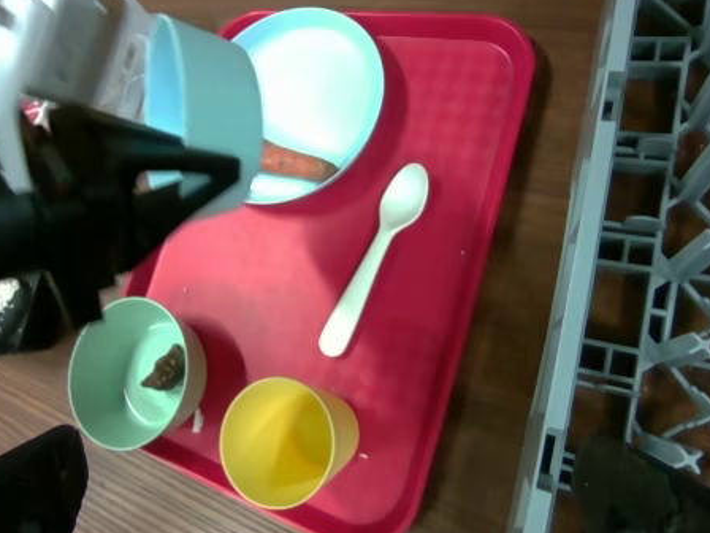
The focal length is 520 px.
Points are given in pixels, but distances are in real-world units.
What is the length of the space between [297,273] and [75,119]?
0.235m

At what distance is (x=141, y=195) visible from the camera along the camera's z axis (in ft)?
0.775

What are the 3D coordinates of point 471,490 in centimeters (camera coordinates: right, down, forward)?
(7.7, 14.9, 34.6)

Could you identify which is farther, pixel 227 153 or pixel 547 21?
pixel 547 21

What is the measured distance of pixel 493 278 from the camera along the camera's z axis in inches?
14.68

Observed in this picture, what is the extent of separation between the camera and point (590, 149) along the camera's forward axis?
28.2cm

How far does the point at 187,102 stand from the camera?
0.242m

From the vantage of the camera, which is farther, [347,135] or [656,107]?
[347,135]

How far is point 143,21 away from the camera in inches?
19.62

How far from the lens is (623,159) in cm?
34.6

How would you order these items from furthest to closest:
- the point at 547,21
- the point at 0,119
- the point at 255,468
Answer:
the point at 547,21 > the point at 255,468 > the point at 0,119

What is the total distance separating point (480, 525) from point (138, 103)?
481 mm

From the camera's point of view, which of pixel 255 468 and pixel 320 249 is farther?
pixel 320 249

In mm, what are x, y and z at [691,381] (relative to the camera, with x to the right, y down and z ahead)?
(201, 69, 315)

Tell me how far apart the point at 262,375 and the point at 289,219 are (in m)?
0.130

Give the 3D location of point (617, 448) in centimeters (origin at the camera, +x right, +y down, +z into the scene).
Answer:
(4.3, 2.9, 8.5)

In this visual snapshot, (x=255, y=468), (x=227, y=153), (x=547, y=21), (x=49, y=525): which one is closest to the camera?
(x=49, y=525)

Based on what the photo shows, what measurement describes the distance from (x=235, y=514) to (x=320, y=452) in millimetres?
92

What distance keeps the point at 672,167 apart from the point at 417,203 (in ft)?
0.544

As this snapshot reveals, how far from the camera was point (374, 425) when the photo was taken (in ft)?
1.224

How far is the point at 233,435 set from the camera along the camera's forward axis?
317 mm

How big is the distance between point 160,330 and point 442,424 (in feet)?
0.817

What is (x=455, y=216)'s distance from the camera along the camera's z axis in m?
0.389
